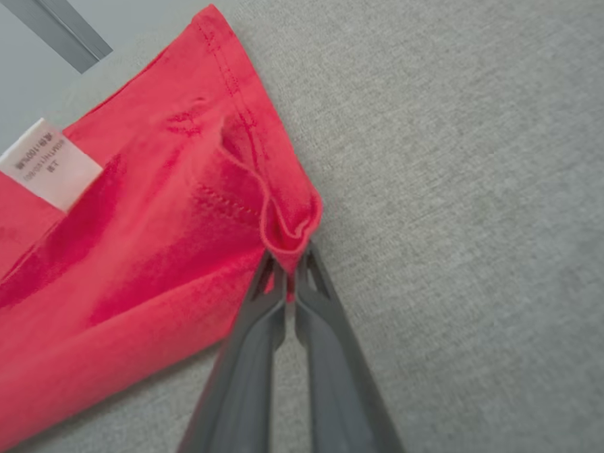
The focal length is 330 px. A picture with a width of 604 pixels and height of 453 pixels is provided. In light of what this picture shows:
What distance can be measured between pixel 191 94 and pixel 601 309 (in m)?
0.193

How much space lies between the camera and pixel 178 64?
0.194m

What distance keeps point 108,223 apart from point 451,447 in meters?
0.166

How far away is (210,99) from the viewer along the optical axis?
0.171 meters

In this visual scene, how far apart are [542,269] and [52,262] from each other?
20.8 cm

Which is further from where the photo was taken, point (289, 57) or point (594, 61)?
point (289, 57)

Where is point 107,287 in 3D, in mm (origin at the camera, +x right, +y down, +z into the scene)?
(-82, 26, 134)

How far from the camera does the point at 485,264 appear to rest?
4.35 inches

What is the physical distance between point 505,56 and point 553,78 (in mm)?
21

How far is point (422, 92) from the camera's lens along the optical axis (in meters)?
0.144

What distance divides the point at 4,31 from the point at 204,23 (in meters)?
0.513

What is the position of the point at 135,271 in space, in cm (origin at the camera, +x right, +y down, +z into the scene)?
(-6.9, 1.8, 13.3)

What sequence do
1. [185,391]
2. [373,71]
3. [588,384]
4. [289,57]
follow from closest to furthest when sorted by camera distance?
[588,384] < [185,391] < [373,71] < [289,57]

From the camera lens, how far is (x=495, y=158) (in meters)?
0.123

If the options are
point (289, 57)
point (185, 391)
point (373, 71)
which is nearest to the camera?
point (185, 391)

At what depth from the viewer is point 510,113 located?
0.422 feet

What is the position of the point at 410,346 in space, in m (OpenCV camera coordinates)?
(0.034, 0.038, 0.108)

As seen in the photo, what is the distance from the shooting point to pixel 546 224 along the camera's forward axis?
110 millimetres

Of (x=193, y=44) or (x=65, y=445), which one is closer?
(x=65, y=445)

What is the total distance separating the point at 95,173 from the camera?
0.168 m

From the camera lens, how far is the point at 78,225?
162mm

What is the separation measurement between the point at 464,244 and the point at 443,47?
93 millimetres
